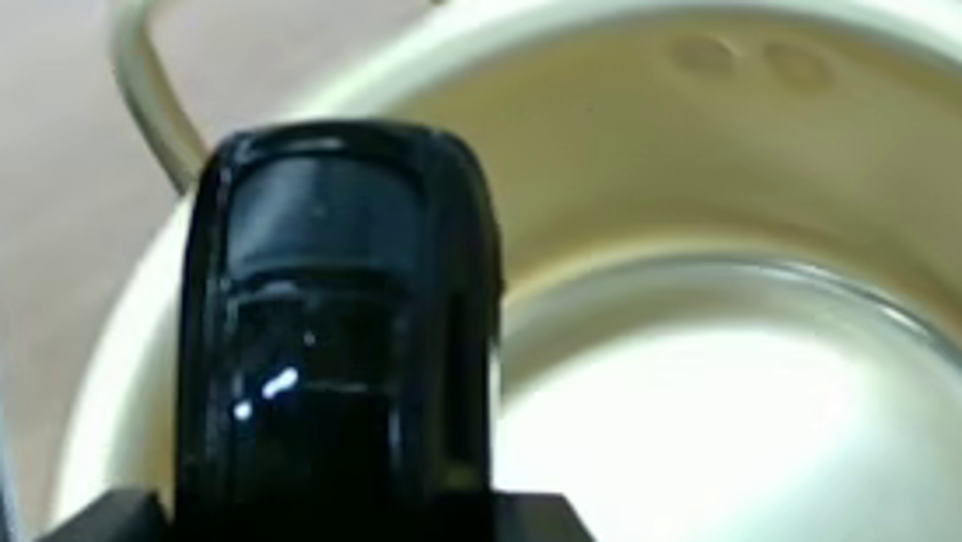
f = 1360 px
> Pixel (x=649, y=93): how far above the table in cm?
Its height is 5.1 centimetres.
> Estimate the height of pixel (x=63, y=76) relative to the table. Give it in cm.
Its height is 0.0 centimetres.
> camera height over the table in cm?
The camera is at 24.0 centimetres.
